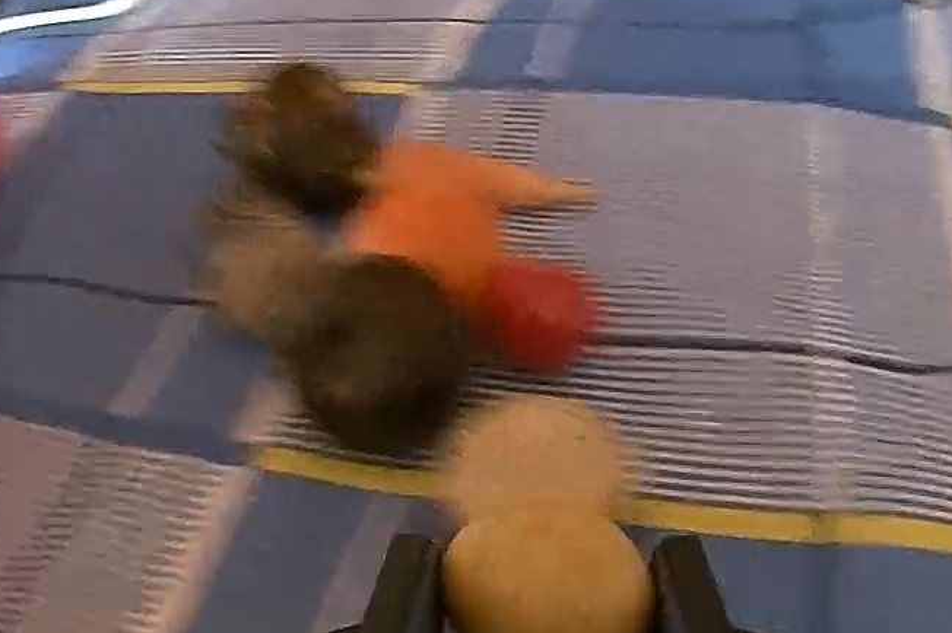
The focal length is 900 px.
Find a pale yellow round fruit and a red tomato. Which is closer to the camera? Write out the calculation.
Pale yellow round fruit: pixel (549, 595), depth ≈ 10.4 cm
Red tomato: pixel (542, 307), depth ≈ 20.3 cm
Depths: 10.4 < 20.3
Closer: pale yellow round fruit
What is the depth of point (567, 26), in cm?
32.6
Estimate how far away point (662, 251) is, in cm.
23.9
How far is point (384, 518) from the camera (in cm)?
18.9
